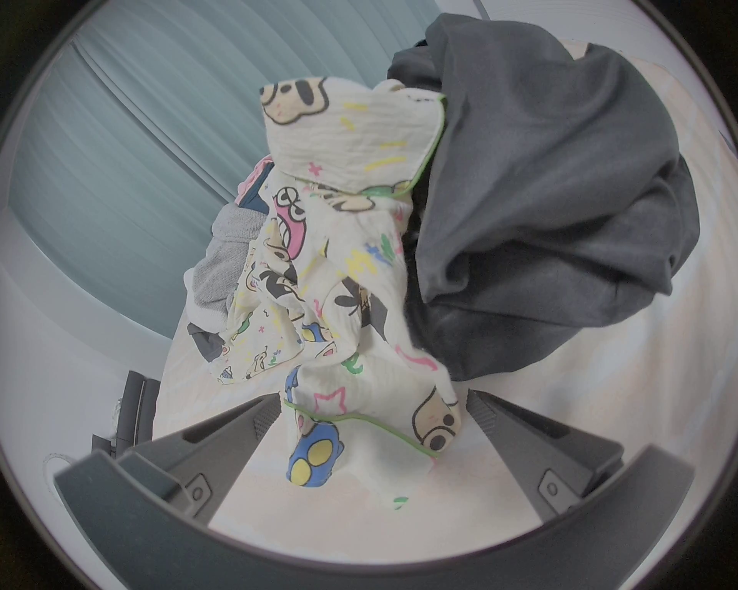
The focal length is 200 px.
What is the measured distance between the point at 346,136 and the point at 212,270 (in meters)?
0.27

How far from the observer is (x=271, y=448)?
0.13 meters

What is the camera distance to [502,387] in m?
0.08

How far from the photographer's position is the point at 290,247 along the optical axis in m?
0.11

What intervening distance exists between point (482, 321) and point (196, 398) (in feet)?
1.29

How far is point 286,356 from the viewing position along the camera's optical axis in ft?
0.57

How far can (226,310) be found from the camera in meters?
0.24

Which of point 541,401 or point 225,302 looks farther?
point 225,302

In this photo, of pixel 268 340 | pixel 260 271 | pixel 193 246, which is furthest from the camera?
pixel 193 246

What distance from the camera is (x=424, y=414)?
0.09 metres

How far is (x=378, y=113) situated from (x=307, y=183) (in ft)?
0.15

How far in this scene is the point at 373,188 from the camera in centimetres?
7.9

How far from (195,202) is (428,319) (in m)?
1.48

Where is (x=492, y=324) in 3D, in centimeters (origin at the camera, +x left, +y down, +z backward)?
(-5.7, 1.3, -8.2)

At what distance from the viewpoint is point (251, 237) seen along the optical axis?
0.22 m

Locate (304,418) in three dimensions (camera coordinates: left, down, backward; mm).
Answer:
(31, 60, -86)

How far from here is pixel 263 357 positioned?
7.49 inches

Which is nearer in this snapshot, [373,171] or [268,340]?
[373,171]

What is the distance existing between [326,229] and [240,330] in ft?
0.73

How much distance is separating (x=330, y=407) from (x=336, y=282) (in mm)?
66

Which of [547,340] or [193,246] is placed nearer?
[547,340]

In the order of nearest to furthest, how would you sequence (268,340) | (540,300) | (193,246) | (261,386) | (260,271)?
1. (540,300)
2. (260,271)
3. (261,386)
4. (268,340)
5. (193,246)

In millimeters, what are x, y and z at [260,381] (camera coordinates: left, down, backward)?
(108, 86, -176)
